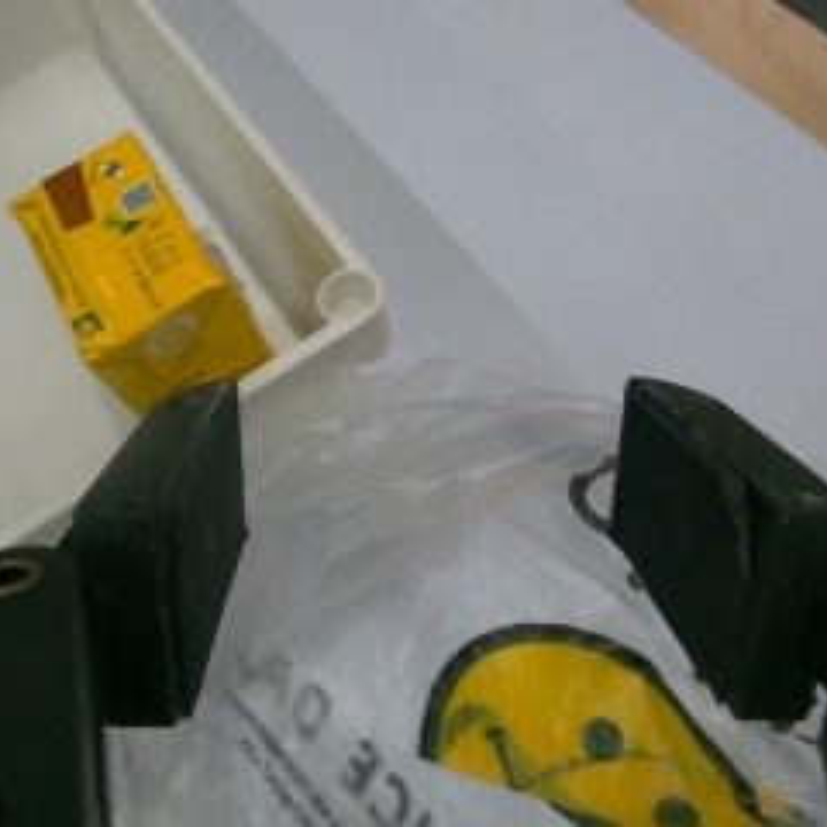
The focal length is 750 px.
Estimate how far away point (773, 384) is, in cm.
25.9
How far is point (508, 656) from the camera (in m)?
0.235
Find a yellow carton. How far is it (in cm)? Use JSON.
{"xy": [167, 335], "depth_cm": 18.5}
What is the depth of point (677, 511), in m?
0.090
